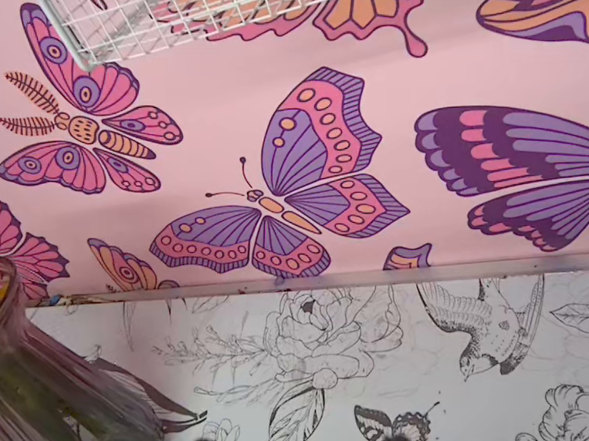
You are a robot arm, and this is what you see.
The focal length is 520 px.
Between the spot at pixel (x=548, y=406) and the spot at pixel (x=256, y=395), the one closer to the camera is the spot at pixel (x=548, y=406).
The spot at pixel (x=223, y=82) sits 45.1 cm from the camera.
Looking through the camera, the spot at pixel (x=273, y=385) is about 48.8 cm away.
